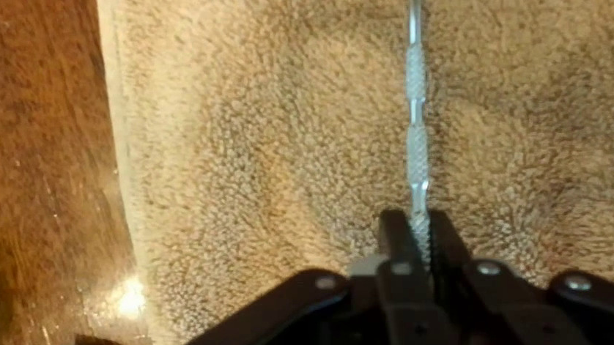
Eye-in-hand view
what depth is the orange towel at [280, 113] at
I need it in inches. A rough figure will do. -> Roughly 7 inches.
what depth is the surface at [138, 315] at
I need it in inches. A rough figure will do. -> Roughly 8 inches.
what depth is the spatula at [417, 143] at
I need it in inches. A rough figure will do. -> Roughly 7 inches.
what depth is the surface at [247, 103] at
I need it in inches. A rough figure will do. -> Roughly 7 inches.
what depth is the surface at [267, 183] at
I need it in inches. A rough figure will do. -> Roughly 8 inches.
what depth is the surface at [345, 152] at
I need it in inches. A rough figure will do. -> Roughly 7 inches.
